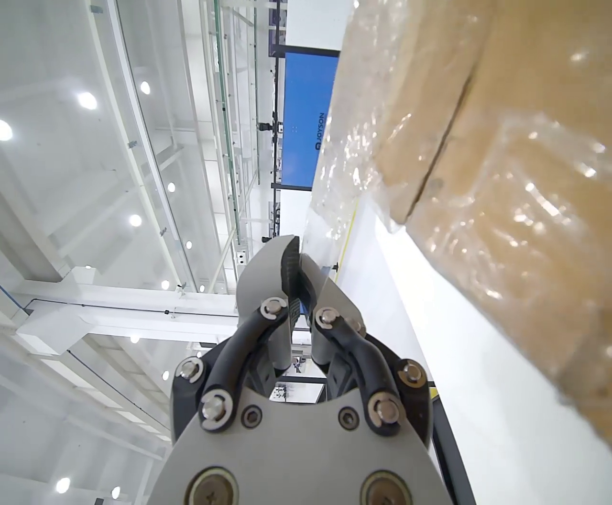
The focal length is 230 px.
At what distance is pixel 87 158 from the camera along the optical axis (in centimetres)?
439.5

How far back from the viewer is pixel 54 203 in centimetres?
432.5

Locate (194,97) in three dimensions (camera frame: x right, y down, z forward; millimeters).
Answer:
(-2893, -4510, 6231)

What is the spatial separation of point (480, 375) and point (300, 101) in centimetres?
284.4

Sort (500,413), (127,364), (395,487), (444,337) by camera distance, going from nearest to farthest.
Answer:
(395,487)
(500,413)
(444,337)
(127,364)

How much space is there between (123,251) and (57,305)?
187.8cm

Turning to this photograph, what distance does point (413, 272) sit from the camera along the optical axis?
0.352m

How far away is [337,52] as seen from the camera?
2.144 meters

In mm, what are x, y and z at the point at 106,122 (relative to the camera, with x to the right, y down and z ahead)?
(-3491, -2488, 3943)

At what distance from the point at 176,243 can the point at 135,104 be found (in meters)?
3.029

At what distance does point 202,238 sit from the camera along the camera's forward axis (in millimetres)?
7839

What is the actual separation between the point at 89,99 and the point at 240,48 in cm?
448.2

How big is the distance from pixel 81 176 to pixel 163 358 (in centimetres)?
496.5

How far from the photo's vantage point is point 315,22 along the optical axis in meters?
1.995

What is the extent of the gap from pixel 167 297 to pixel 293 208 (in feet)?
11.194

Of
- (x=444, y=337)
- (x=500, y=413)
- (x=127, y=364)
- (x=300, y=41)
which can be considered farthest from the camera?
(x=127, y=364)

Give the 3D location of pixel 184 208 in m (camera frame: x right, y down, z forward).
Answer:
(-3.503, -1.556, 7.069)

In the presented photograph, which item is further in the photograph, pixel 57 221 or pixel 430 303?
pixel 57 221

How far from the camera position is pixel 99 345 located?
5.545m

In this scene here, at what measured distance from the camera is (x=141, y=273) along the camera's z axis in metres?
6.151

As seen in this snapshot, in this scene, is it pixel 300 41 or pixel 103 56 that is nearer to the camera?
pixel 300 41

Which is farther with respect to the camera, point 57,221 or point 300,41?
point 57,221

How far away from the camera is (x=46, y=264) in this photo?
4.294m
